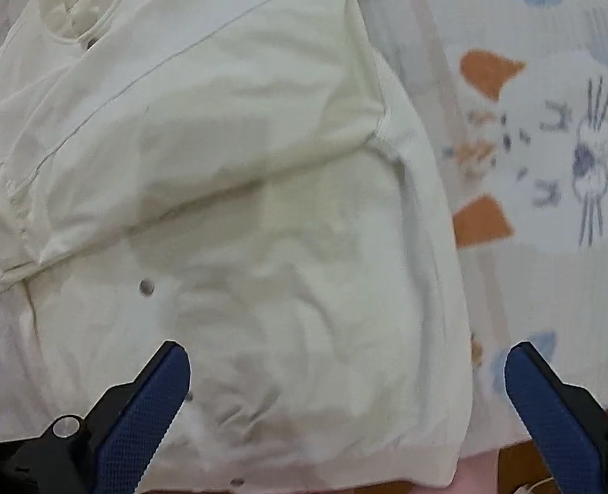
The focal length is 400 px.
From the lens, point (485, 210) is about 30.2 cm away.
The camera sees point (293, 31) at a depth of 28.5 cm.
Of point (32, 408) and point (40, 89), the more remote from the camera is point (32, 408).
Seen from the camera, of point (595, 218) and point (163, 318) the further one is point (163, 318).
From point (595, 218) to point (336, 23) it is 28.1 cm.
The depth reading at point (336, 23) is 27.6 cm.
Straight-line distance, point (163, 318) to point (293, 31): 28.8 cm.
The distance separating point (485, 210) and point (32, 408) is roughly 68.1 cm.
